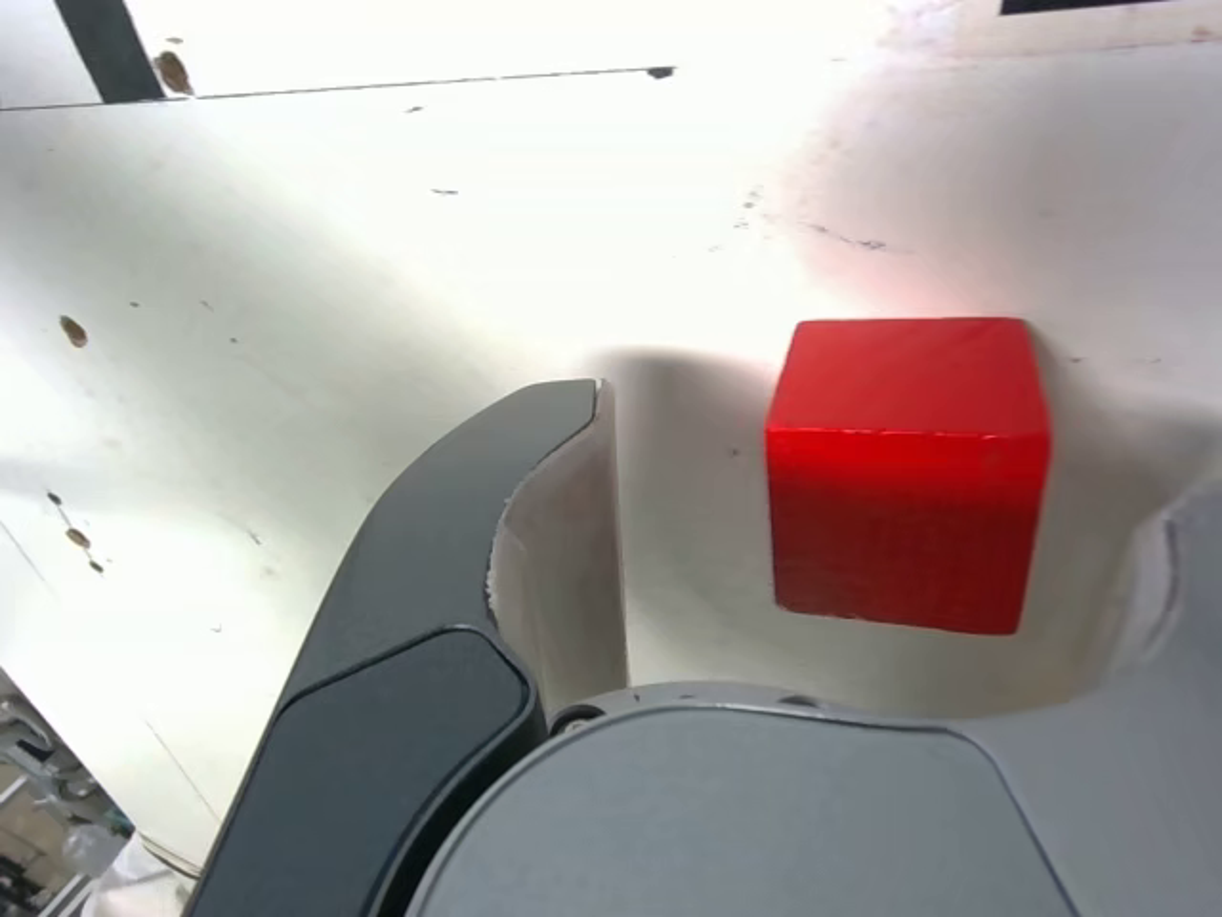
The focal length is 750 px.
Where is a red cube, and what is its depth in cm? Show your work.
Pixel: (911, 472)
Edge pixels: (768, 476), (1045, 476)
Apparent size = 1045 − 768 = 277 px
Physical size ≈ 3.7 cm
Depth = focal length × physical size / apparent size = 750 × 3.7 / 277 = 10.0 cm
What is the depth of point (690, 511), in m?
0.183
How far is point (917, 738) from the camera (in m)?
0.056
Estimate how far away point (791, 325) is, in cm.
14.7
